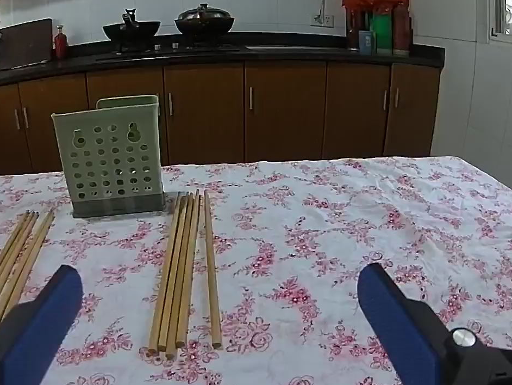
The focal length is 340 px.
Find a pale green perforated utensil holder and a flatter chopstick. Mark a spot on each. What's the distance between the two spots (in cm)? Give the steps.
Pale green perforated utensil holder: pixel (109, 146), depth ≈ 39.4 cm
Flatter chopstick: pixel (22, 220), depth ≈ 40.7 cm
Offset across the image ≈ 17.3 cm
Depth offset = 40.7 - 39.4 = 1.3 cm
Total distance = √(offset across the image² + depth offset²) = √(17.3² + 1.3²) = 17.3 cm
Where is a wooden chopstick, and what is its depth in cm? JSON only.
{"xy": [173, 227], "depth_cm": 39.4}
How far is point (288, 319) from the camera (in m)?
0.26
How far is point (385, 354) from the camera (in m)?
0.22
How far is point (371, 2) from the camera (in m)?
1.72
